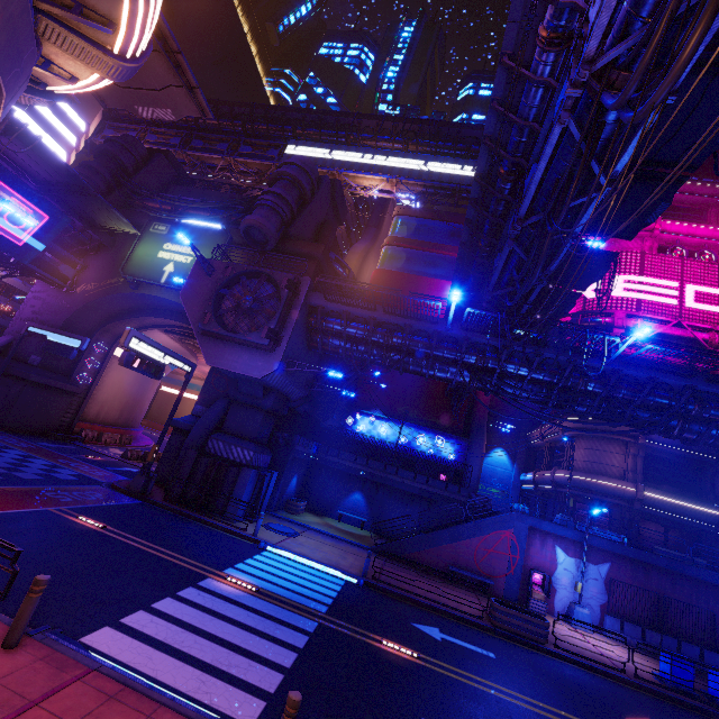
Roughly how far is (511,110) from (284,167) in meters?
18.1

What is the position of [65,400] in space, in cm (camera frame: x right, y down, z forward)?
(-2342, 327, 2866)

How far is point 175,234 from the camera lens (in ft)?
92.1

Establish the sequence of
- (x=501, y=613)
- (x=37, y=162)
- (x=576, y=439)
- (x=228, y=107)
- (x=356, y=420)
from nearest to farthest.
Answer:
(x=501, y=613)
(x=37, y=162)
(x=576, y=439)
(x=356, y=420)
(x=228, y=107)

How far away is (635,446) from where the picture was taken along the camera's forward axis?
88.5 feet

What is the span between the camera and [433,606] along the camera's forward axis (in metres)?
15.0

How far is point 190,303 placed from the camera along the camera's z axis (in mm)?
20453

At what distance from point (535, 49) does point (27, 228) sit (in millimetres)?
30258

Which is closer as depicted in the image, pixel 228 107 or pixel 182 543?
pixel 182 543

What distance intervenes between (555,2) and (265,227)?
1841 cm

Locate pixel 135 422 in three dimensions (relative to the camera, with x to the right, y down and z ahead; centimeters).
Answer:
(-2564, 726, 4112)

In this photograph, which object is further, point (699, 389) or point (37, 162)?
point (37, 162)

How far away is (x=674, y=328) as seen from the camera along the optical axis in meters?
26.7

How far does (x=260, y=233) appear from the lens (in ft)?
81.4

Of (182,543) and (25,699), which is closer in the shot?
(25,699)

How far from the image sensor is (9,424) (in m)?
25.2

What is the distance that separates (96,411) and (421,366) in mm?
30714

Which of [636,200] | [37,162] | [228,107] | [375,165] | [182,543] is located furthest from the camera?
[228,107]

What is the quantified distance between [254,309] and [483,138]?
43.4ft

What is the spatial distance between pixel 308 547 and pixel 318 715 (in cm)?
1157

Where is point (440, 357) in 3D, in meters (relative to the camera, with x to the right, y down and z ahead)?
(4.46, -0.09, 19.67)

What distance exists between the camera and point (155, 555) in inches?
472

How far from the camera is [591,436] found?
2880 centimetres
